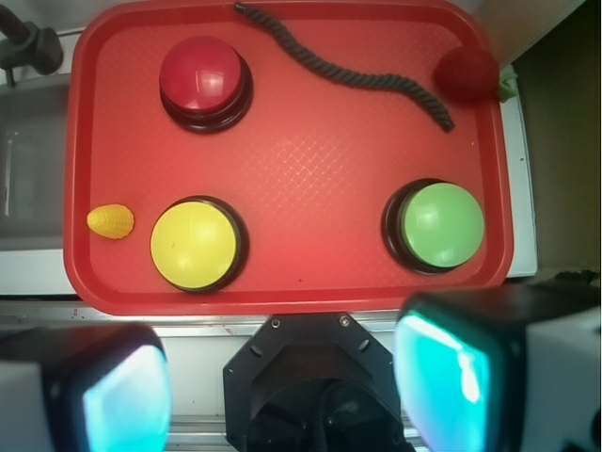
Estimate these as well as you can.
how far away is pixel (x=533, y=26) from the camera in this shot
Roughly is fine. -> Roughly 9 inches
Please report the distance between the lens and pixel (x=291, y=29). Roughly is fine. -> Roughly 12 inches
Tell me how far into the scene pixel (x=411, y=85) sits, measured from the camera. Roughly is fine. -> Roughly 11 inches
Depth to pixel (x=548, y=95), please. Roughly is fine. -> Roughly 10 inches
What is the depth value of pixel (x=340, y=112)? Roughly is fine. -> Roughly 11 inches
